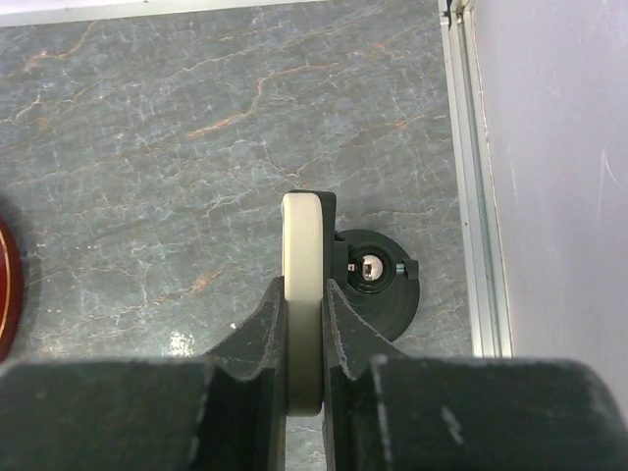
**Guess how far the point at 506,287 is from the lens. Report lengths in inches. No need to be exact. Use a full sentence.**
The point at 506,287 has a depth from the camera of 16 inches.

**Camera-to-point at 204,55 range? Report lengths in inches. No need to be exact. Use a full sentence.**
The distance between the lens and the point at 204,55 is 18 inches.

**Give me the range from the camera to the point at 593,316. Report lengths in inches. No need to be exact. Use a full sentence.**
The camera depth at the point at 593,316 is 10 inches.

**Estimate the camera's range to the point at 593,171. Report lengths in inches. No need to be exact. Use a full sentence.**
The camera sees the point at 593,171 at a depth of 10 inches.

